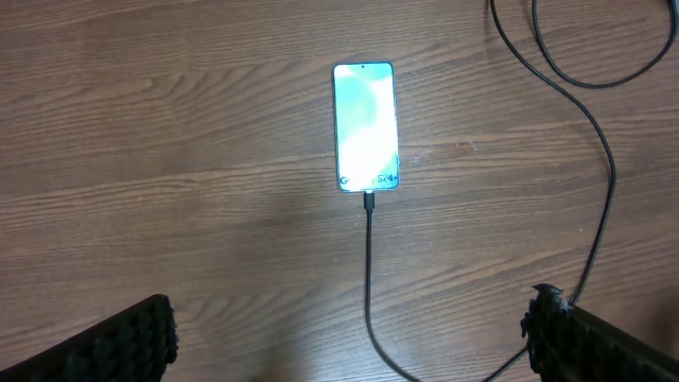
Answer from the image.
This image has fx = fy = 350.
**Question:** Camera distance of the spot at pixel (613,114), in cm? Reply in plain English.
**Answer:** Around 44.2 cm.

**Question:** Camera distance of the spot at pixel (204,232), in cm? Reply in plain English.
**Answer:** Around 42.9 cm.

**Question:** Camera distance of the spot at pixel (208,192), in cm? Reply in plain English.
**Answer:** Around 42.7 cm.

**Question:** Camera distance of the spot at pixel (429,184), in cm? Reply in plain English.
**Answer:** Around 43.5 cm.

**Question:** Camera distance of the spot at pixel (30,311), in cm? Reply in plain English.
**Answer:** Around 42.4 cm.

